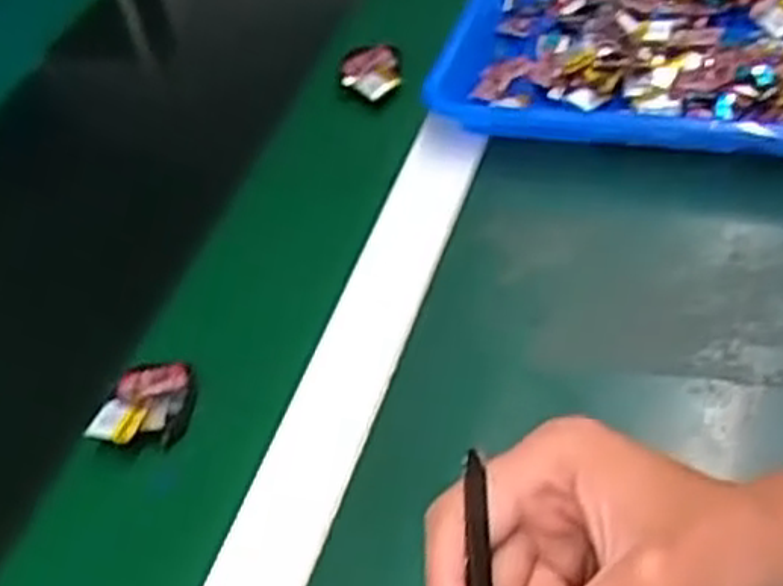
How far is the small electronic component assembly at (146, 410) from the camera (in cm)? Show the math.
Endpoints: (86, 426), (187, 426)
Physical size ≈ 4.7 cm
Apparent size = 187 − 86 = 101 px
Focal length ≈ 1070 px
Depth = focal length × physical size / apparent size = 1070 × 4.7 / 101 = 49.8 cm
